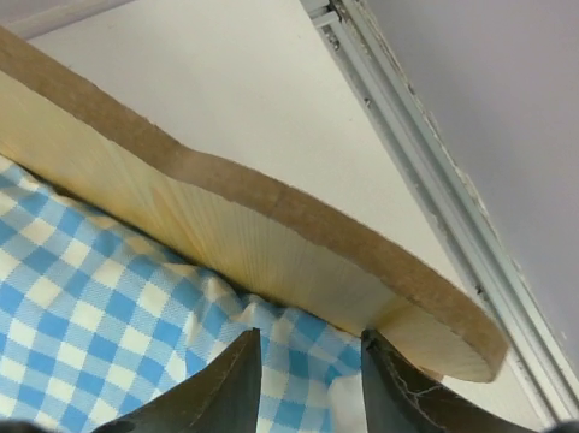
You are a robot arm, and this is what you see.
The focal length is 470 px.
depth to the gingham: 18.4 cm
lateral correction for the gingham: left
